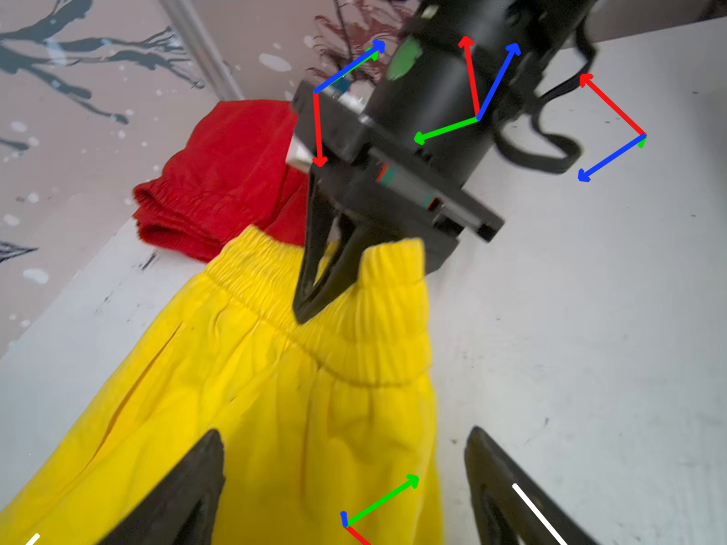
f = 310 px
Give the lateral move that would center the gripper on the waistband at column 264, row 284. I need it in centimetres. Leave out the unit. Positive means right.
-5.7
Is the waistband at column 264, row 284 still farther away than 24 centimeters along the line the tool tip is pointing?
No.
